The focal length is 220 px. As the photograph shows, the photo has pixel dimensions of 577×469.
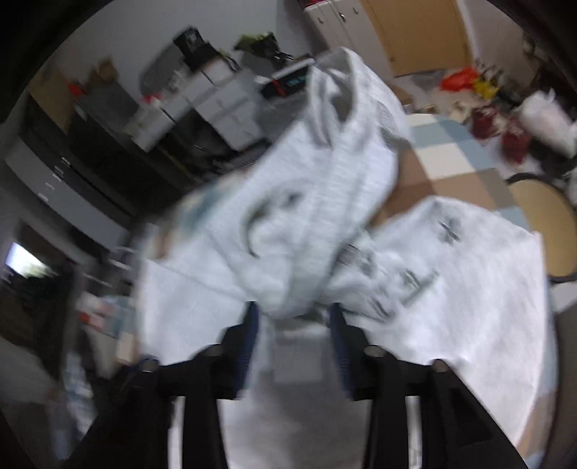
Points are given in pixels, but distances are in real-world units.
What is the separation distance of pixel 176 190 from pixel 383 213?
1740mm

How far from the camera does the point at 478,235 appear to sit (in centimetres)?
13.7

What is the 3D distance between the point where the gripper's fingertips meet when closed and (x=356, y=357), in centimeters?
5.9

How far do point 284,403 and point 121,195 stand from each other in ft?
7.279

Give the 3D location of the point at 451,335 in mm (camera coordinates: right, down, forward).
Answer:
(108, 61, 118)

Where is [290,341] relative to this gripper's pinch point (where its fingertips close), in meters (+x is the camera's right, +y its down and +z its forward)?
(-0.006, 0.042, 0.047)

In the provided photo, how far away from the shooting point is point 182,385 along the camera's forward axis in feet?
0.200

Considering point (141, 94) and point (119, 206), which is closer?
point (141, 94)

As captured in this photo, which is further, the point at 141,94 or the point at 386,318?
the point at 141,94

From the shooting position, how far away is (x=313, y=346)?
0.545 feet

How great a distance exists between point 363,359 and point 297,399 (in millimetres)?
109

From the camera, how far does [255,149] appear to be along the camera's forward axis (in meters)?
1.294

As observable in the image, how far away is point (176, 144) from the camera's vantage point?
4.720ft

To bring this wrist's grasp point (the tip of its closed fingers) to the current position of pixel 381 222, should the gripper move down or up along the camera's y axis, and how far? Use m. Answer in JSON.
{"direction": "up", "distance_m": 0.061}

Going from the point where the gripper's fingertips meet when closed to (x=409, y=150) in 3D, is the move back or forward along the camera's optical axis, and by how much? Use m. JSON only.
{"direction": "forward", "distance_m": 0.091}

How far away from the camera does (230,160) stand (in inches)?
55.25

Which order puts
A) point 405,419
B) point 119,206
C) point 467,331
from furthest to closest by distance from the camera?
point 119,206, point 467,331, point 405,419

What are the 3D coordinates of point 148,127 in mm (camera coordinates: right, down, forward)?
(-947, -780, 1030)

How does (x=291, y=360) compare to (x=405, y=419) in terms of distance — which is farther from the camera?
(x=291, y=360)

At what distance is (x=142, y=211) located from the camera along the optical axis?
1.734m

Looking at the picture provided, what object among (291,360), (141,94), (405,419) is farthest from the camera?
(141,94)

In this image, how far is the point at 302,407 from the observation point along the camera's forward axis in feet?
0.463

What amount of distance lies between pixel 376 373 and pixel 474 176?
21.7 centimetres

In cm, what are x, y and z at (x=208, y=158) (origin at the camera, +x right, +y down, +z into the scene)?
(-61.2, -63.1, 137.2)

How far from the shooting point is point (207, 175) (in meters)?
1.502

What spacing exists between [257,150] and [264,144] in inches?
2.28

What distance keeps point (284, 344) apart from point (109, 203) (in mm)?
2437
